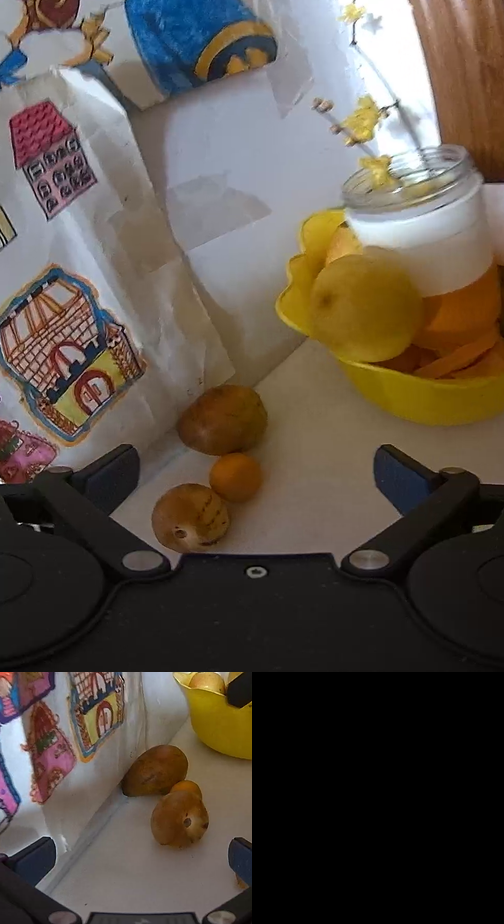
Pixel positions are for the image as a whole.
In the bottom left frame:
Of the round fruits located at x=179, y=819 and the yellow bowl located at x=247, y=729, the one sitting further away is the yellow bowl.
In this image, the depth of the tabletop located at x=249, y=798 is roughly 27.9 cm.
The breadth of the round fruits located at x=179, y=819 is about 4.8 cm.
